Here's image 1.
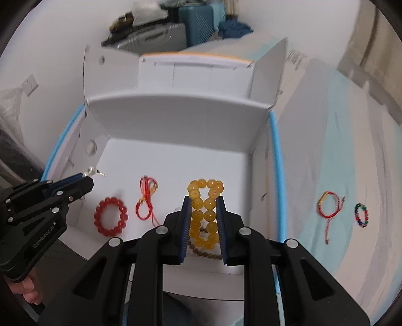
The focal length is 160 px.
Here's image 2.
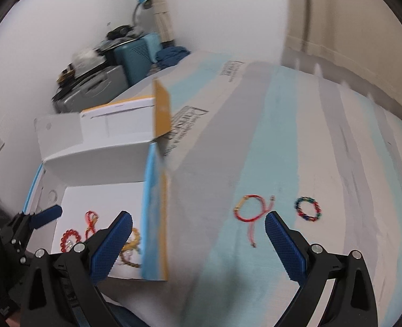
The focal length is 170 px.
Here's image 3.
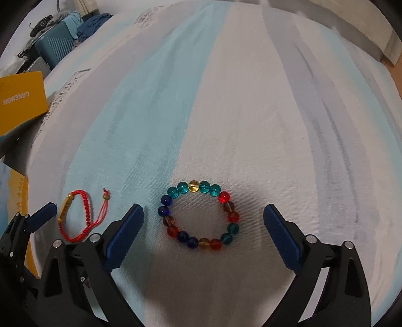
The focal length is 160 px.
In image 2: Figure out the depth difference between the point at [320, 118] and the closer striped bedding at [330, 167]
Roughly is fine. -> 166mm
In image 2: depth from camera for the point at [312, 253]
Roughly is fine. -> 58mm
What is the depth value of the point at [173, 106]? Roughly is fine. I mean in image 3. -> 181mm
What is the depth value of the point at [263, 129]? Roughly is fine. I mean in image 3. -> 164mm
